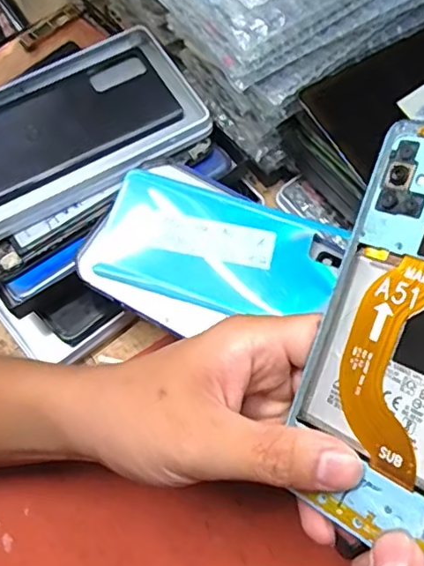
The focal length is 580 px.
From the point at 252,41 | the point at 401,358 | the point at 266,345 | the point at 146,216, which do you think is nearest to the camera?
the point at 401,358

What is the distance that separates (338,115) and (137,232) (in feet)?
0.436

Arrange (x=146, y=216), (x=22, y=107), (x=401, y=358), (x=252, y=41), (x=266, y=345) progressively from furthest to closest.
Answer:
(x=22, y=107) → (x=146, y=216) → (x=252, y=41) → (x=266, y=345) → (x=401, y=358)

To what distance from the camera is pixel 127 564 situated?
0.305m

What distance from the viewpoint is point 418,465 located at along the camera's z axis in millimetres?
207

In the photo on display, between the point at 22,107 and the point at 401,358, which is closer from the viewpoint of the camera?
the point at 401,358

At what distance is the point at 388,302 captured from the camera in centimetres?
22.0

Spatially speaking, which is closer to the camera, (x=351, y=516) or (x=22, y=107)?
(x=351, y=516)

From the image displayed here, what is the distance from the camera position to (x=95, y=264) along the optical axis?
1.119 feet

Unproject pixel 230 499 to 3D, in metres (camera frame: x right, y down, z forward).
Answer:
(0.010, 0.119, 0.317)

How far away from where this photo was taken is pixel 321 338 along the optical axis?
0.240m

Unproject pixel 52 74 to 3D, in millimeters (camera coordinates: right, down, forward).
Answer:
(-108, -141, 395)

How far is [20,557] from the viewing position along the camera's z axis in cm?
30.7

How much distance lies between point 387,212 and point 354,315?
0.043m

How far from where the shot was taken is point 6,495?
0.321 m

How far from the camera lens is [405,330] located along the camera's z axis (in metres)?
0.215

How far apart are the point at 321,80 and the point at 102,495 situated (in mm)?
262

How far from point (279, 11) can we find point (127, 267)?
6.37 inches

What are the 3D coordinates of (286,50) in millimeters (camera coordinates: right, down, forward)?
(40, -124, 309)

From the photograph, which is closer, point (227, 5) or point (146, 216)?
point (227, 5)

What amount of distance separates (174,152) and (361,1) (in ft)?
0.451

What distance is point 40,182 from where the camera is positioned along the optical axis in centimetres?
36.6

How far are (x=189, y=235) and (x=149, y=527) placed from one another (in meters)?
0.164
